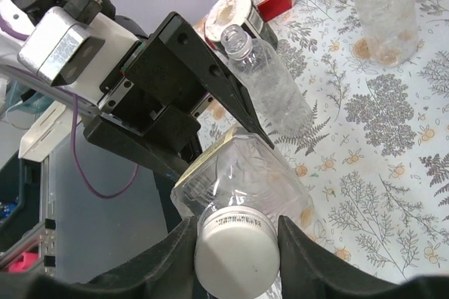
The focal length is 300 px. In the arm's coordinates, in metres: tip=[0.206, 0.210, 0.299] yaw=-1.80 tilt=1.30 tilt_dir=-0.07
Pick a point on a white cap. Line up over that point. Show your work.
White cap: at (237, 256)
Going straight down, the gripper lands at: (239, 222)
Error right in the image ~ 0.005 m
Error up in the image ~ -0.018 m
Image right, in the arm's axes = (cos(yaw), sin(yaw)) = (cos(-1.80), sin(-1.80)) = (-0.227, -0.974)
Image up, in the arm's axes = (-sin(yaw), cos(yaw)) = (0.974, -0.227)
Move = error right * image right + error up * image up = 0.005 * (-0.227, -0.974) + (-0.018) * (0.974, -0.227) = (-0.019, -0.001) m
Target = tip + move = (0.206, 0.210) + (-0.019, -0.001) = (0.187, 0.209) m
Distance to move = sqrt((-0.019)**2 + (-0.001)**2) = 0.019 m
Lined up to begin with (within 0.02 m)? 0.019 < 0.02, so yes
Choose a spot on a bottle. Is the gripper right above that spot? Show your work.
Bottle: at (253, 62)
Going straight down, the gripper lands at: (239, 222)
Error right in the image ~ -0.047 m (as if seen from straight overhead; perspective puts the point's pixel right of the landing spot)
Error up in the image ~ 0.219 m
Image right, in the arm's axes = (cos(yaw), sin(yaw)) = (cos(-1.80), sin(-1.80)) = (-0.227, -0.974)
Image up, in the arm's axes = (-sin(yaw), cos(yaw)) = (0.974, -0.227)
Move = error right * image right + error up * image up = -0.047 * (-0.227, -0.974) + 0.219 * (0.974, -0.227) = (0.224, -0.004) m
Target = tip + move = (0.206, 0.210) + (0.224, -0.004) = (0.430, 0.206) m
Distance to move = sqrt(0.224**2 + (-0.004)**2) = 0.224 m
Lined up (within 0.02 m)? 0.224 >= 0.02, so no
